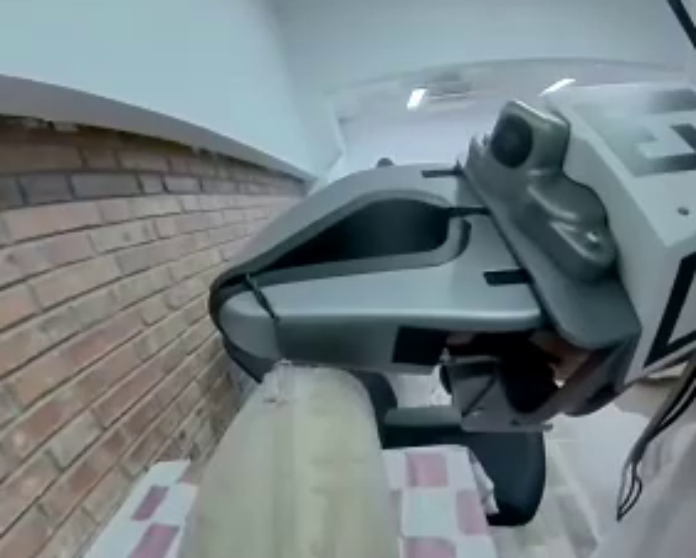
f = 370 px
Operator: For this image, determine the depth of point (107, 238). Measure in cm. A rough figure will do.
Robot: Depth: 68 centimetres.
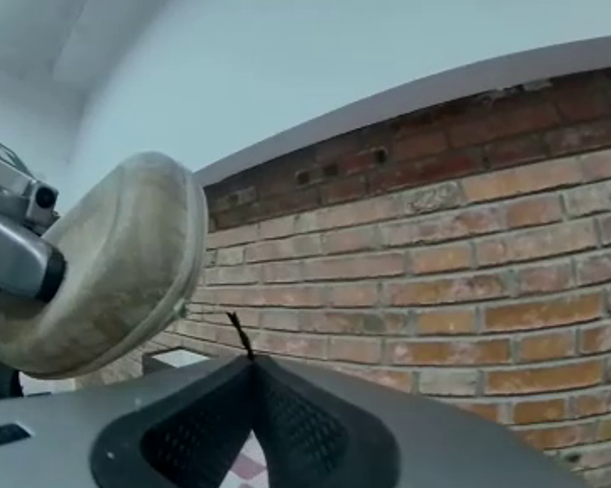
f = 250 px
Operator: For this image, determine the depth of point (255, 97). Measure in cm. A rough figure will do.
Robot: Depth: 55 centimetres.
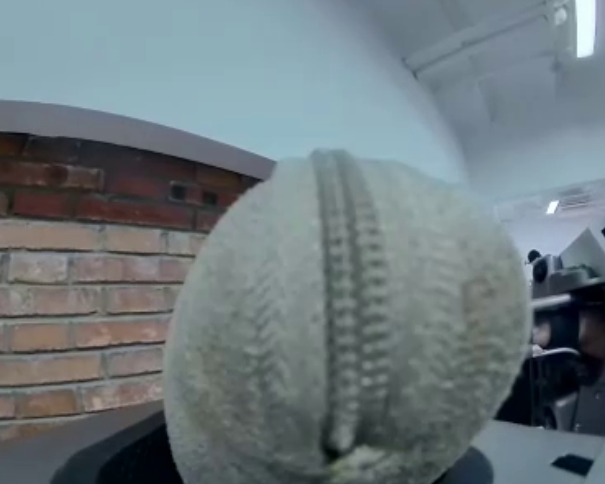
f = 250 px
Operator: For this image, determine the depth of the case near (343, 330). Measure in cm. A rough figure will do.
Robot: Depth: 5 centimetres.
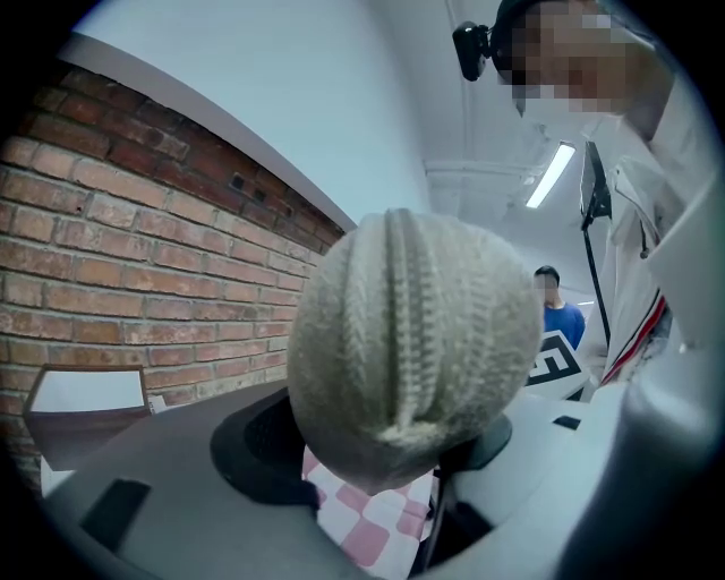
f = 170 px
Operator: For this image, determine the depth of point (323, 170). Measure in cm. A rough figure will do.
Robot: Depth: 43 centimetres.
